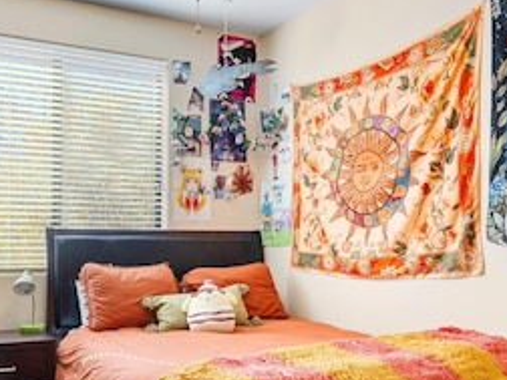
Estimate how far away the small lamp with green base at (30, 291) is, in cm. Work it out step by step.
Opposite edges: (24, 270), (35, 334)
Real size ≈ 38.3 cm
Apparent size = sqrt((35 - 24)^2 + (334 - 270)^2) = 65 px
Focal length ≈ 560 px
Depth = focal length * real size / apparent size = 560 * 38.3 / 65 = 330.0 cm
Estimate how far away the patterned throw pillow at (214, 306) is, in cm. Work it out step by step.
Opposite edges: (211, 280), (211, 331)
Real size ≈ 28.2 cm
Apparent size = 331 - 280 = 51 px
Depth = focal length * real size / apparent size = 560 * 28.2 / 51 = 309.6 cm
